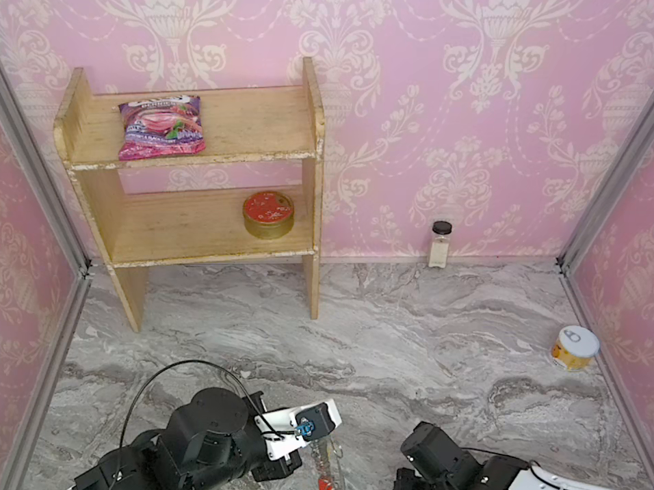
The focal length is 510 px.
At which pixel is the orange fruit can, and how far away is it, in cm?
(574, 347), 100.6 cm
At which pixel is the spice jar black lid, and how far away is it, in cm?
(439, 247), 118.1 cm
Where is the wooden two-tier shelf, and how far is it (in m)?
(137, 234), 0.985 m
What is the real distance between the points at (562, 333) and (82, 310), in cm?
103.5
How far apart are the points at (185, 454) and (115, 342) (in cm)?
68.8
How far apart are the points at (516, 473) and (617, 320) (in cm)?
66.9
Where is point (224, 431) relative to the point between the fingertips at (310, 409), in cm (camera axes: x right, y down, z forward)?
-8.5, -1.9, -19.6
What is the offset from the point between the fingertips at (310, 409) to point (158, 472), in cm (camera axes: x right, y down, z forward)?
-15.7, 3.3, -15.3
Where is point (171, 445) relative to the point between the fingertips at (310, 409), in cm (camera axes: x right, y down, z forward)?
-13.7, -0.2, -18.3
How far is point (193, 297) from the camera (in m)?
1.168
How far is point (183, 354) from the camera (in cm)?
106.3
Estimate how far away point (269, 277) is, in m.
1.209
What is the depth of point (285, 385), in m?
1.016
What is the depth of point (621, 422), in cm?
96.1
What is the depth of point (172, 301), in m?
1.159
